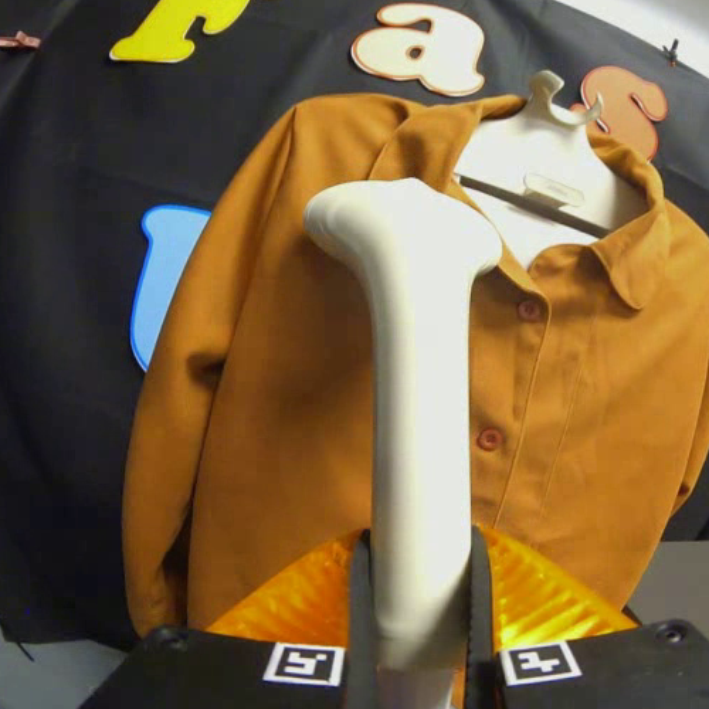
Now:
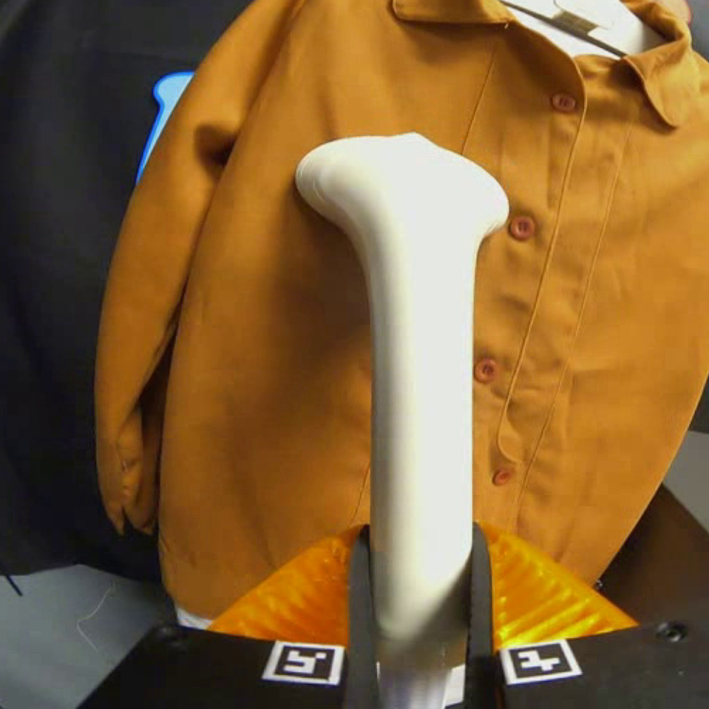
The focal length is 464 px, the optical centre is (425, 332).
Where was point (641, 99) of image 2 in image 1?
[606, 290]
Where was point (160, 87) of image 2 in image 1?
[148, 220]
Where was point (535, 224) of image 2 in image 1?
[499, 431]
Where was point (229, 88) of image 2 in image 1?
[209, 307]
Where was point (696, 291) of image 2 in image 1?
[655, 461]
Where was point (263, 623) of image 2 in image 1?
on the gripper
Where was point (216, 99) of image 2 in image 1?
[198, 321]
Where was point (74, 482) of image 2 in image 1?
[79, 581]
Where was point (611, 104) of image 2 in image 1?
[577, 301]
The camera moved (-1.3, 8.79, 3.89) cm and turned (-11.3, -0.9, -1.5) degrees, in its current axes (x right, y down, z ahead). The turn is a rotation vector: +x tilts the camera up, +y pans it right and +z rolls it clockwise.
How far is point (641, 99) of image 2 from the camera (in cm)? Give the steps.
Same point in image 1: (606, 290)
Lens distortion: too large to triangulate
Depth by eye ~ 24.9 cm
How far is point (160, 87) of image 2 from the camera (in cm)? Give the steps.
Same point in image 1: (148, 220)
Lens distortion: too large to triangulate
Depth by eye ~ 48.3 cm
